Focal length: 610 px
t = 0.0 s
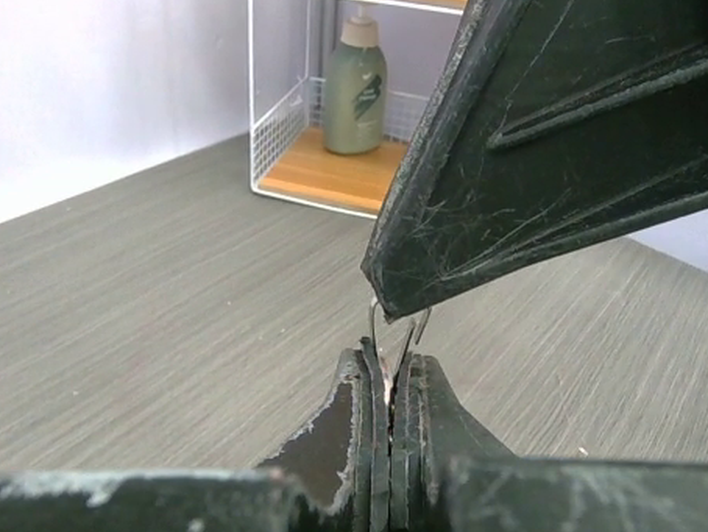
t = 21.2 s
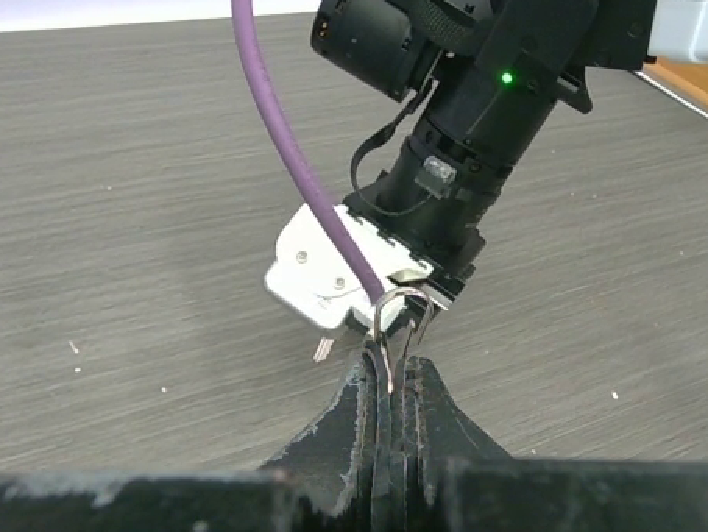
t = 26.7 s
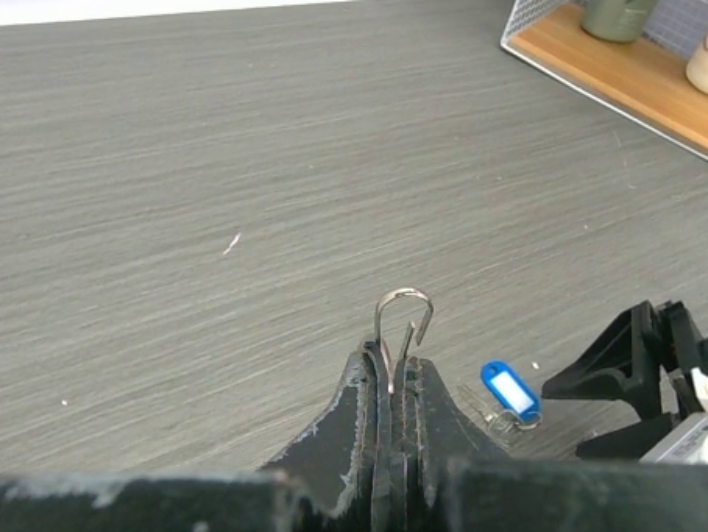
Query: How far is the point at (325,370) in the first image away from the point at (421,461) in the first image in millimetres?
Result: 452
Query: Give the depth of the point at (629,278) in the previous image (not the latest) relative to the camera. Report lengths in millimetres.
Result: 486
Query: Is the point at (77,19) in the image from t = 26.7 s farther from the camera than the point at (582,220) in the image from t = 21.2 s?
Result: Yep
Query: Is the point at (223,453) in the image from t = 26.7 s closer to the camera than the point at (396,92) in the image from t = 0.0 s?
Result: Yep
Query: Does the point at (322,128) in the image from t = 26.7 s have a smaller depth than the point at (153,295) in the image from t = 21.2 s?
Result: Nope
